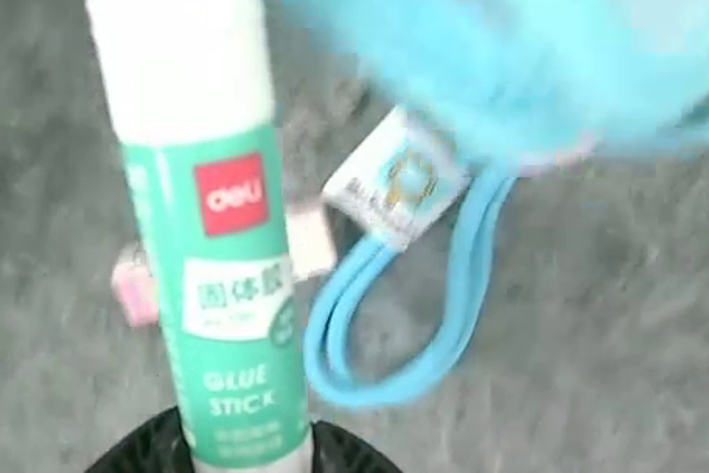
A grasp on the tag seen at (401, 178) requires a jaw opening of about 3 centimeters.
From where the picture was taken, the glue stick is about 8 centimeters away.
